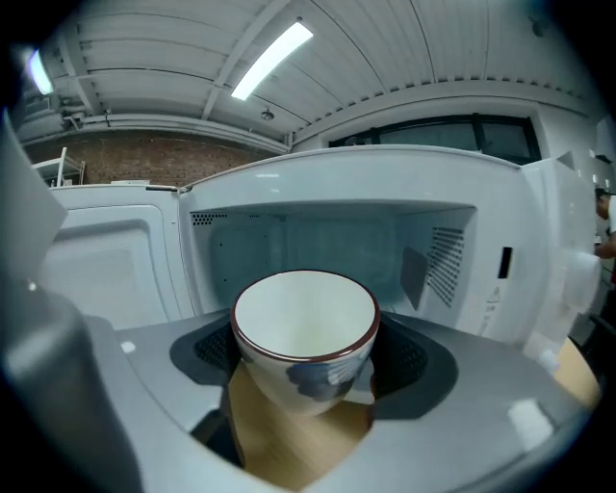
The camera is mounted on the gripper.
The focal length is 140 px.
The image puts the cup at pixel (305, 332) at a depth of 6 cm.
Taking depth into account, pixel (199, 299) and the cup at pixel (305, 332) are 19 cm apart.
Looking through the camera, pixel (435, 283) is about 11 cm away.
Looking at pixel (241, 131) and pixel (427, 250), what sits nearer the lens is pixel (427, 250).
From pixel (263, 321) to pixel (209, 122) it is 298 cm.
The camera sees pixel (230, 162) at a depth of 239 cm.
